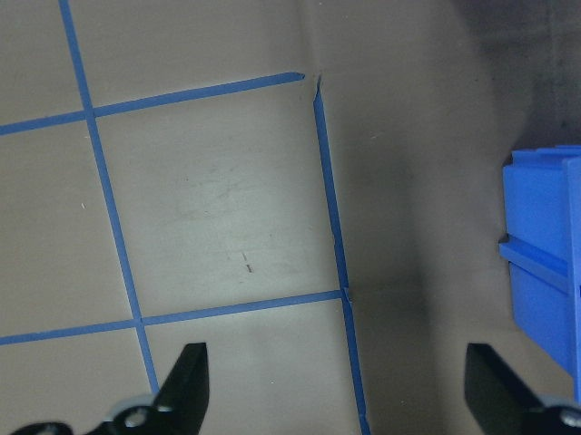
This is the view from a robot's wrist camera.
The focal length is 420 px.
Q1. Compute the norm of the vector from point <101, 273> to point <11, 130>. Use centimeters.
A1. 18 centimetres

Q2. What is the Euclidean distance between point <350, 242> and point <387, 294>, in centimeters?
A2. 7 centimetres

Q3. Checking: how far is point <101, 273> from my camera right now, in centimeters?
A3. 48 centimetres

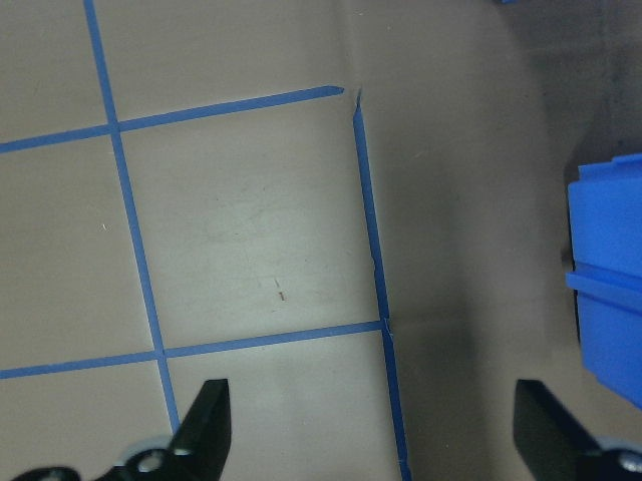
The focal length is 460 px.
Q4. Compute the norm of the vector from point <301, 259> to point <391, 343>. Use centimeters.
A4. 13 centimetres

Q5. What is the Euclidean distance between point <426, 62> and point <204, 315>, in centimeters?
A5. 34 centimetres

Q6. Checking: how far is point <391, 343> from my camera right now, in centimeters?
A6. 48 centimetres

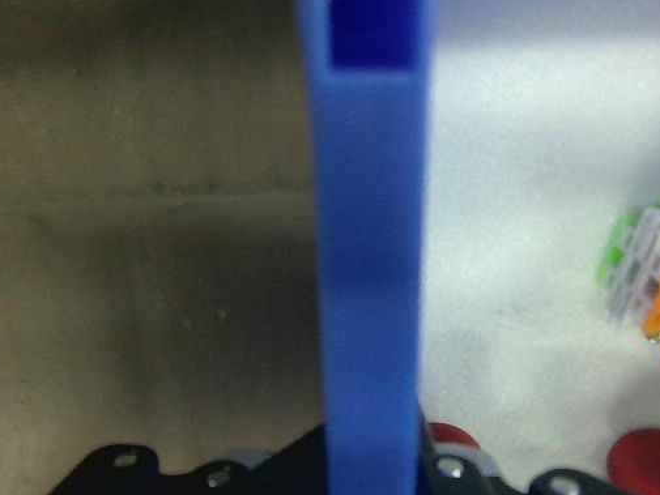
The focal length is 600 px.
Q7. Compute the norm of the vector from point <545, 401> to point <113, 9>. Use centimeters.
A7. 22 centimetres

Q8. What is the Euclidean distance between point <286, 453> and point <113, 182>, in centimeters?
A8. 13 centimetres

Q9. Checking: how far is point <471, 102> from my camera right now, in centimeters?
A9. 19 centimetres

